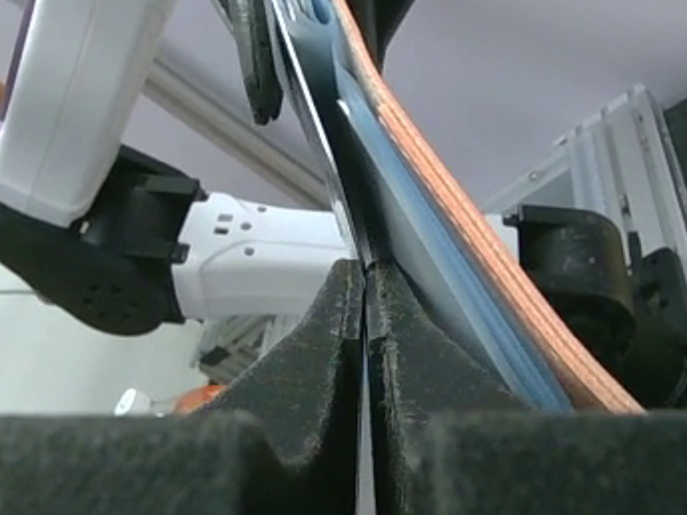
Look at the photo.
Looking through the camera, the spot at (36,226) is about 42.8 cm away.
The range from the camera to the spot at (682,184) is 60.6 cm.
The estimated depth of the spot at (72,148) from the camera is 39.8 cm.
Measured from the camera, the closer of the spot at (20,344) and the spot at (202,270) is the spot at (202,270).
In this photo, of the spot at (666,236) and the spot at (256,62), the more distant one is the spot at (666,236).
